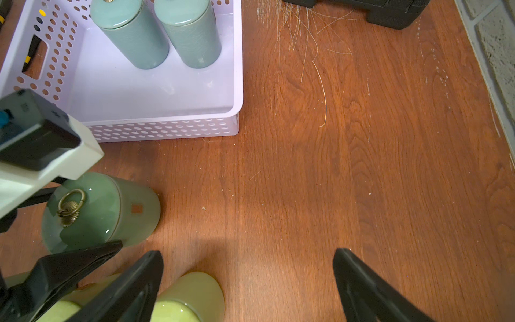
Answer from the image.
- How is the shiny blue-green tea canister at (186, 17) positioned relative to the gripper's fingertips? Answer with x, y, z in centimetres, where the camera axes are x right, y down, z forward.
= -8.5, -22.8, 14.7
